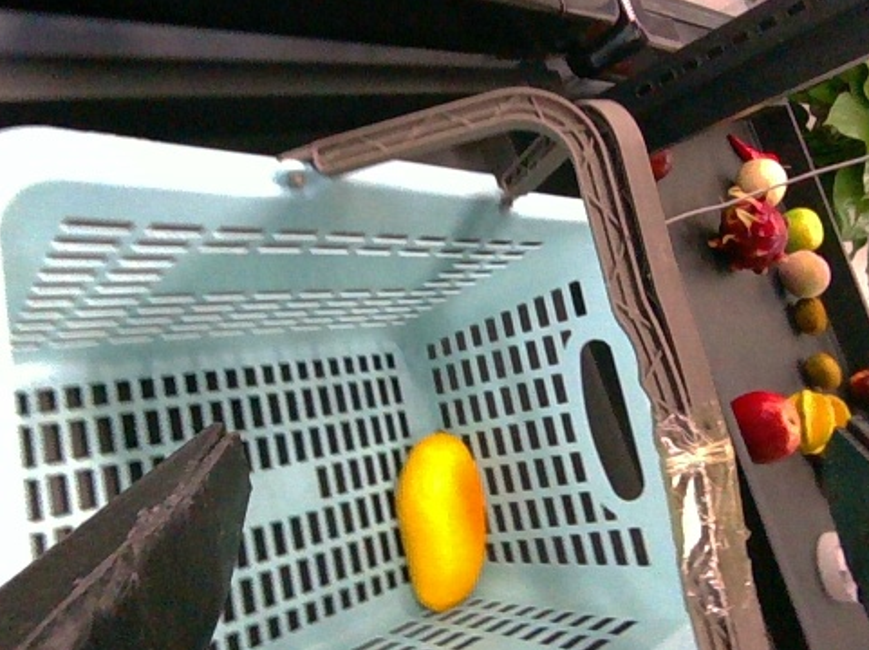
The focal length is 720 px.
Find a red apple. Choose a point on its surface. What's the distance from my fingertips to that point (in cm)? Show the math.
Where the fingertips would meet: at (535, 440), depth: about 10.2 cm
Red apple: at (765, 416), depth: about 93.1 cm
Ahead = object depth - fingertip depth = 93.1 - 10.2 = 82.9 cm
Right of the fingertips: about 38.2 cm
Down from the fingertips: about 12.0 cm
Distance = sqrt(ahead^2 + right^2 + down^2) = sqrt(82.9^2 + 38.2^2 + 12.0^2) = 92.1 cm
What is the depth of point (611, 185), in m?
0.26
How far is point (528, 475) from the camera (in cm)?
51.7
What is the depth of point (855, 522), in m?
0.09
